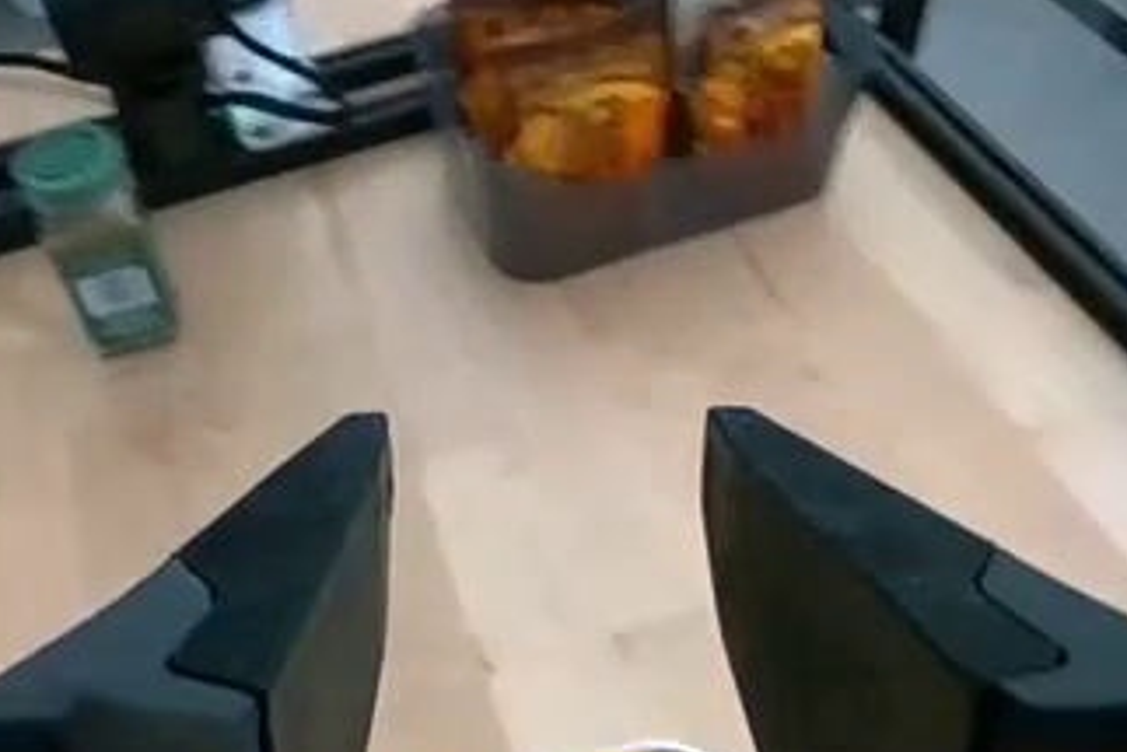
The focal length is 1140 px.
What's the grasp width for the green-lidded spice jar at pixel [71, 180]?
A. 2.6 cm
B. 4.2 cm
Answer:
B. 4.2 cm
